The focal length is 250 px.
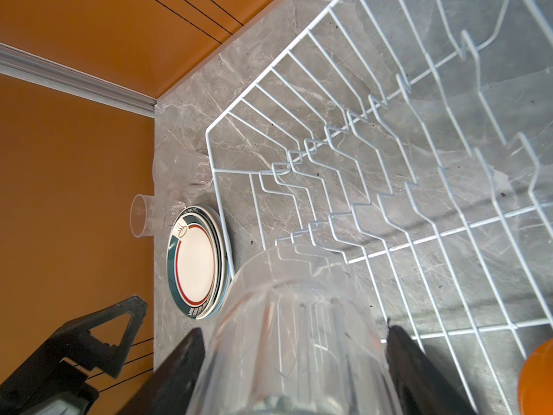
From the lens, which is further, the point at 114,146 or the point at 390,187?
the point at 114,146

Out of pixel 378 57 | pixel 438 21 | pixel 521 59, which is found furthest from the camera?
pixel 378 57

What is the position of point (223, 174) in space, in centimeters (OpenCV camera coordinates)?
(-10.3, -6.2, 50.4)

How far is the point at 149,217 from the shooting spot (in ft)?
1.774

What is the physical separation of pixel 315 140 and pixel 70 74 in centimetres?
65.6

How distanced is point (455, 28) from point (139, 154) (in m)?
0.770

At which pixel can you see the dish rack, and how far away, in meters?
(411, 174), 0.264 meters

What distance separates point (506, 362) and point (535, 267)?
8.3 centimetres

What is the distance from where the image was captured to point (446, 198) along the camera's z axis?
0.244 m

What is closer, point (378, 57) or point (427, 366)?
point (427, 366)

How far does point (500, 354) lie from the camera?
213 mm

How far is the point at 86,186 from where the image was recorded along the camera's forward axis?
656mm

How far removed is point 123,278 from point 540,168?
2.686ft

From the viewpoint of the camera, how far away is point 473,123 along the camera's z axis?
22.9 centimetres

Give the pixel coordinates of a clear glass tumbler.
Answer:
[296,309]

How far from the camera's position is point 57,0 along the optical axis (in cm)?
45.7

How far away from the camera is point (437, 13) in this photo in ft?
0.827

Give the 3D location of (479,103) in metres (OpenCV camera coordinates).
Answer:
(0.200, -0.095, 0.226)

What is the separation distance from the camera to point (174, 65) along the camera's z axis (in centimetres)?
63.1
